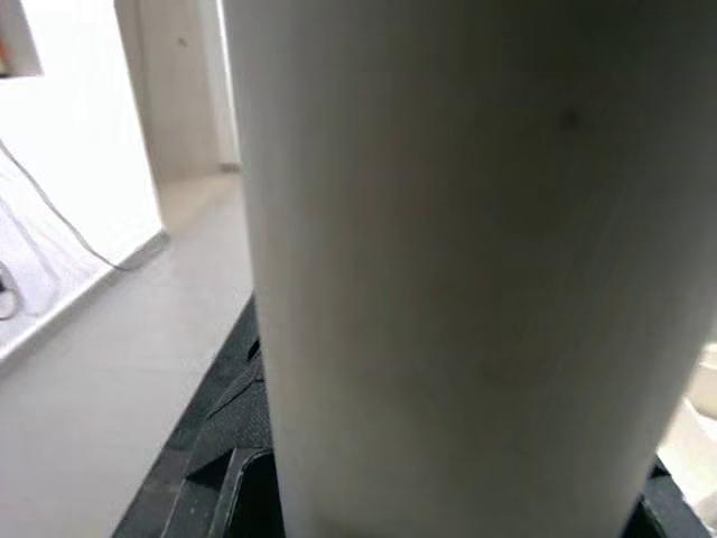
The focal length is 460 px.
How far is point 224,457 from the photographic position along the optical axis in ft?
0.215

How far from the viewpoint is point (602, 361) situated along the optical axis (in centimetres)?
4.8

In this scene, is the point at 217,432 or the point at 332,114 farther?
the point at 217,432

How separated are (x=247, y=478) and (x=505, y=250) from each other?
48 mm

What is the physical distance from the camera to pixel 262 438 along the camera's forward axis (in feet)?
0.218

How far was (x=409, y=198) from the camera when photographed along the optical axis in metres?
0.043

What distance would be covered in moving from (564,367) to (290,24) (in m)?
0.044

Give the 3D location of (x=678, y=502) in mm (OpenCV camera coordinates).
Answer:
(44, 33, 63)

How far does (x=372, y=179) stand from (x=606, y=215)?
2.2 centimetres

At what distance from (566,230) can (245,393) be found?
57mm

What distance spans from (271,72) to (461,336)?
0.108 ft

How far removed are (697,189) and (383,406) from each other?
39 mm

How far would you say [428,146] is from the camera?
0.041m

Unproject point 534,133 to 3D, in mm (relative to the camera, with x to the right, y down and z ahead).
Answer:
(15, -11, 39)

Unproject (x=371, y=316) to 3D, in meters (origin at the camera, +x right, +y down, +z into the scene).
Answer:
(0.001, 0.006, 0.049)

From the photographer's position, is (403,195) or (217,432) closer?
(403,195)

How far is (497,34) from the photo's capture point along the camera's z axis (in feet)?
0.121

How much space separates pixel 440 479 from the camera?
0.054 meters

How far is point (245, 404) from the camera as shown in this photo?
73 mm

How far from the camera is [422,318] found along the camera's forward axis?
47mm
